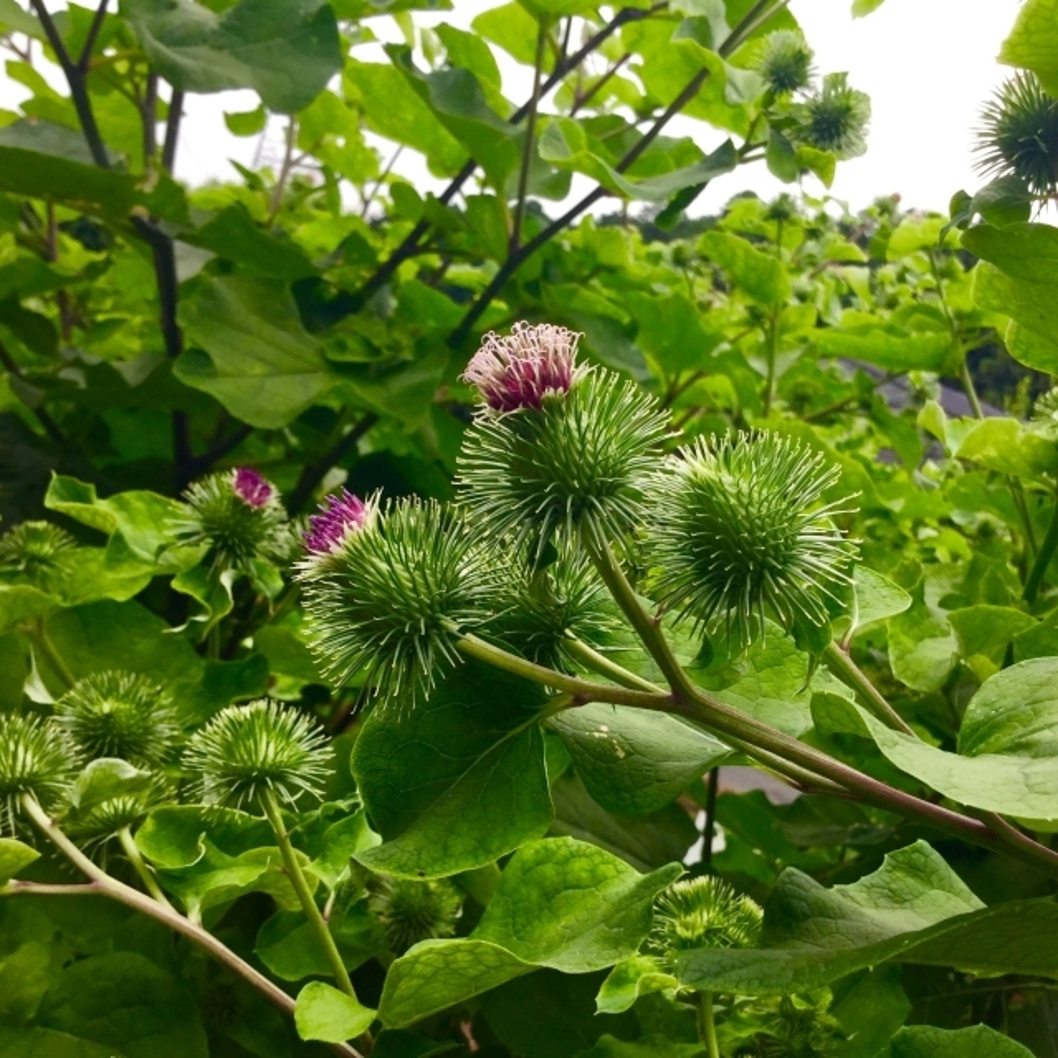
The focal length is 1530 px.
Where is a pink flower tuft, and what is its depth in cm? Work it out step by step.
Pixel: (524, 366)
Edge pixels: (471, 384), (576, 347)
Apparent span = √((576 − 471)² + (384 − 347)²) = 111 px
Real span ≈ 2.1 cm
Distance from the camera = focal length × real span / apparent span = 1530 × 2.1 / 111 = 28.9 cm
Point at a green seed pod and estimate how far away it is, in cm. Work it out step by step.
Pixel: (554, 443)
Edge pixels: (523, 324), (576, 538)
Apparent span = √((576 − 523)² + (538 − 324)²) = 220 px
Real span ≈ 4.2 cm
Distance from the camera = focal length × real span / apparent span = 1530 × 4.2 / 220 = 29.2 cm
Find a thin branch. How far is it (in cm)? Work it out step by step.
Pixel: (529, 139)
Edge pixels: (514, 252), (543, 23)
Apparent span = √((543 − 514)² + (252 − 23)²) = 231 px
Real span ≈ 7.5 cm
Distance from the camera = focal length × real span / apparent span = 1530 × 7.5 / 231 = 49.7 cm
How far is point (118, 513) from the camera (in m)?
0.46
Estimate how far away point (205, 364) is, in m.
0.50
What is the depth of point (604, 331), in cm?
54.8
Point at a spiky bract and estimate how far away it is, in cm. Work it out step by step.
Pixel: (746, 533)
Edge pixels: (662, 467), (832, 595)
Apparent span = √((832 − 662)² + (595 − 467)²) = 213 px
Real span ≈ 4.1 cm
Distance from the camera = focal length × real span / apparent span = 1530 × 4.1 / 213 = 29.5 cm
